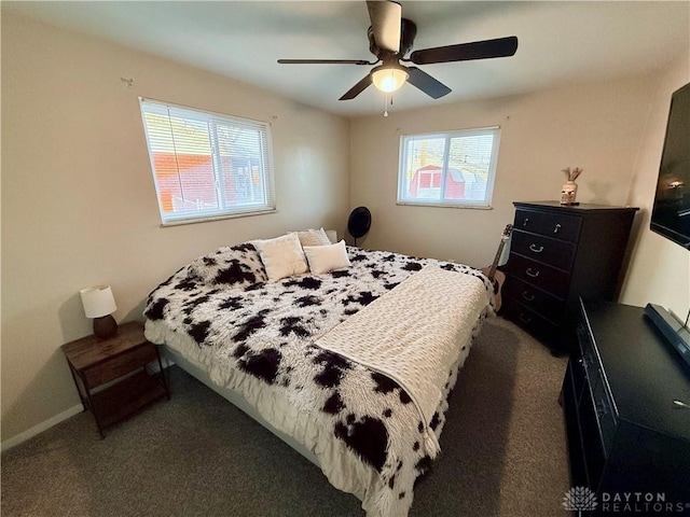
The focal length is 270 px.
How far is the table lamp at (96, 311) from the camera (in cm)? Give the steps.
Opposite edges: (94, 286), (108, 338)
True size: about 34.6 cm
Size in the image = sqrt((108 - 94)^2 + (338 - 286)^2) = 54 px
Distance = focal length * true size / size in the image = 270 * 34.6 / 54 = 173.0 cm
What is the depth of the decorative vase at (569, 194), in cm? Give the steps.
Opposite edges: (570, 181), (567, 205)
True size: about 21.2 cm
Size in the image = sqrt((570 - 567)^2 + (205 - 181)^2) = 24 px
Distance = focal length * true size / size in the image = 270 * 21.2 / 24 = 238.5 cm
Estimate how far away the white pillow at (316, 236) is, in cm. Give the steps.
Opposite edges: (298, 239), (328, 236)
True size: about 30.7 cm
Size in the image = sqrt((328 - 298)^2 + (239 - 236)^2) = 30 px
Distance = focal length * true size / size in the image = 270 * 30.7 / 30 = 276.3 cm
